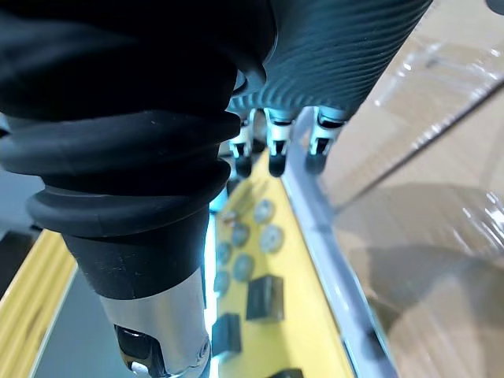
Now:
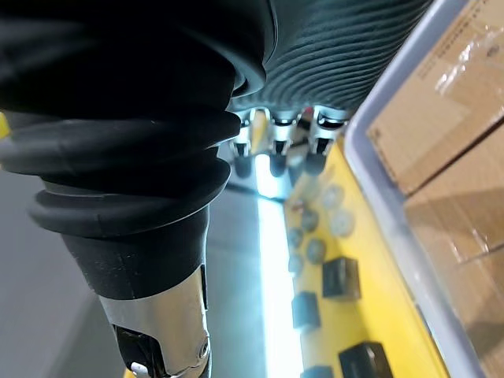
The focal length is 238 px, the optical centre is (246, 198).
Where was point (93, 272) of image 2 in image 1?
on the gripper
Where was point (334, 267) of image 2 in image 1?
[260, 286]
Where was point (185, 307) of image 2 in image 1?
on the gripper
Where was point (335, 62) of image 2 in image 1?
on the gripper
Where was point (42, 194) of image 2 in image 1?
on the gripper
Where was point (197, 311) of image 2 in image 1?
on the gripper
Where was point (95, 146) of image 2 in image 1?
on the gripper
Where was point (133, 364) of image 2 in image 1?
on the gripper
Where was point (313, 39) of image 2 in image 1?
on the gripper
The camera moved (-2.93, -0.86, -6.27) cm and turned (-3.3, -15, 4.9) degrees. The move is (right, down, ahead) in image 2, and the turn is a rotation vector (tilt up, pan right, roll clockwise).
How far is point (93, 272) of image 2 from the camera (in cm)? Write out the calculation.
Match in image 1: it moves with the camera, so can't triangulate
Estimated depth ≈ 6.1 cm
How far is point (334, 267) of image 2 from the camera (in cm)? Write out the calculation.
Match in image 1: (260, 286)
Lens distortion: small
With the camera's turn undone = (260, 286) rotated by (3.3, 15, -4.9) degrees = (331, 271)
Parallax in y = 271 - 267 = 4 px, too small to triangulate
Estimated depth ≈ 73.5 cm
